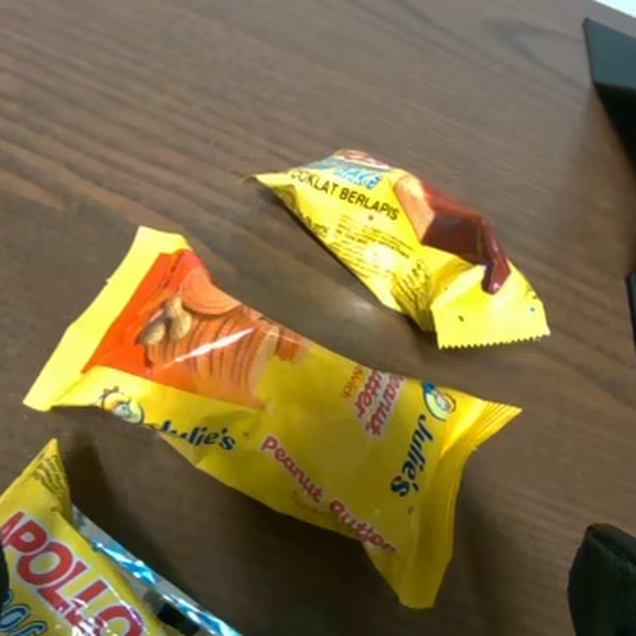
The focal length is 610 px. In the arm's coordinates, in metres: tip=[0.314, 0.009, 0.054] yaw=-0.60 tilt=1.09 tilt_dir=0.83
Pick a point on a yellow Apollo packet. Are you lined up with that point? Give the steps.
Yellow Apollo packet: pixel (102, 603)
Going straight down, the gripper lands at: (210, 627)
Gap right in the picture ≈ -0.026 m
Gap up in the picture ≈ -0.003 m
Picture right, in the arm's axes = (cos(yaw), sin(yaw)) = (cos(-0.60), sin(-0.60)) = (0.825, -0.565)
Picture up, in the arm's axes = (-sin(yaw), cos(yaw)) = (0.565, 0.825)
Move = gap right × picture right + gap up × picture up = -0.026 × (0.825, -0.565) + (-0.003) × (0.565, 0.825) = (-0.023, 0.012) m
Goal = tip + move = (0.314, 0.009) + (-0.023, 0.012) = (0.291, 0.021) m
Length of the move = √((-0.023)² + 0.012²) = 0.026 m
Lined up (within 0.02 m)? 0.026 ≥ 0.02, so no
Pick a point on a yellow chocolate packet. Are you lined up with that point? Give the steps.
Yellow chocolate packet: pixel (401, 222)
Going straight down, the gripper lands at: (210, 627)
Gap right in the picture ≈ 0.049 m
Gap up in the picture ≈ 0.121 m
Picture right, in the arm's axes = (cos(yaw), sin(yaw)) = (cos(-0.60), sin(-0.60)) = (0.825, -0.565)
Picture up, in the arm's axes = (-sin(yaw), cos(yaw)) = (0.565, 0.825)
Move = gap right × picture right + gap up × picture up = 0.049 × (0.825, -0.565) + 0.121 × (0.565, 0.825) = (0.109, 0.072) m
Goal = tip + move = (0.314, 0.009) + (0.109, 0.072) = (0.423, 0.081) m
Length of the move = √(0.109² + 0.072²) = 0.131 m
Lined up (within 0.02 m)? 0.131 ≥ 0.02, so no
